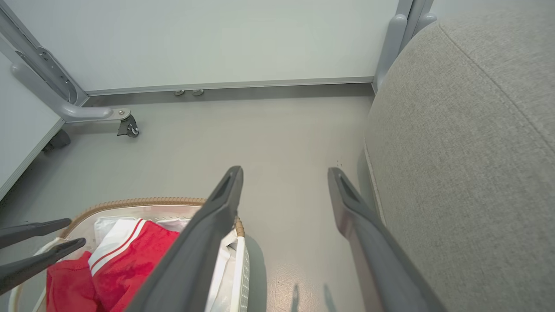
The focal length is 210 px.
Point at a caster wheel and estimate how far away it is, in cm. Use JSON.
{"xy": [129, 127], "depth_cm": 61.1}
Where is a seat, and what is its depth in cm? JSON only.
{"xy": [468, 152], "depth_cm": 17.0}
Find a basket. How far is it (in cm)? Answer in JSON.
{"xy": [129, 203], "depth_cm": 33.6}
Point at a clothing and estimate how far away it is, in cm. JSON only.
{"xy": [125, 255], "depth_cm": 31.4}
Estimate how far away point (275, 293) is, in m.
0.370
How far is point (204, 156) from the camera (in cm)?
57.2
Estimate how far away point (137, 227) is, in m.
0.344
